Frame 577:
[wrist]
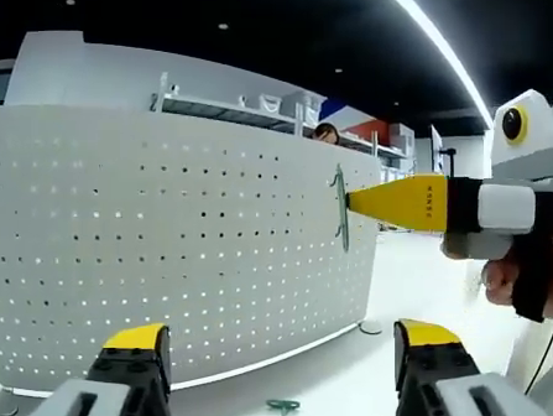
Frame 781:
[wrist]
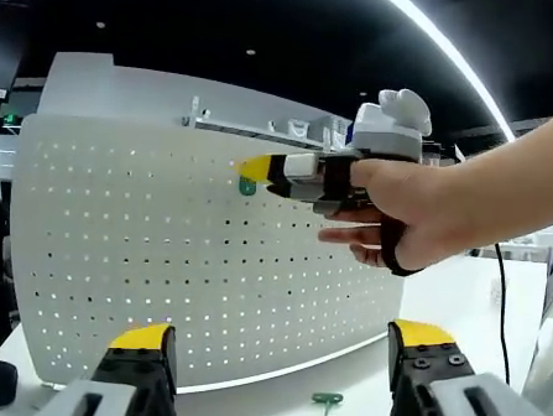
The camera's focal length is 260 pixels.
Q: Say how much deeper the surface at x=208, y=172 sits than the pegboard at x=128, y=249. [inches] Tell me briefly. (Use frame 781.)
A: Around 2 inches deeper.
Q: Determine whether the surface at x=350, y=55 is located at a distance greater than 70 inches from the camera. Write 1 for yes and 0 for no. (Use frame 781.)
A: 1
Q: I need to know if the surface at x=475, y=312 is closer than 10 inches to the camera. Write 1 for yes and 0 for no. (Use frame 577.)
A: 0
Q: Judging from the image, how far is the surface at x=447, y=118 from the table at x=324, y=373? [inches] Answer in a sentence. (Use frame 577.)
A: The distance is about 209 inches.
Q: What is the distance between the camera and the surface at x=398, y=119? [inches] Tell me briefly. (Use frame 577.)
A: 177 inches from the camera.
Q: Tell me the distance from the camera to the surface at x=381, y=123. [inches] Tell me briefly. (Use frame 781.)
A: 8 inches or so.
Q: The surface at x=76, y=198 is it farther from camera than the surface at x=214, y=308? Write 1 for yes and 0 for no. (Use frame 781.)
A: 0
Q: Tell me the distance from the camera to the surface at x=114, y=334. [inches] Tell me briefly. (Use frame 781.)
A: Roughly 10 inches.
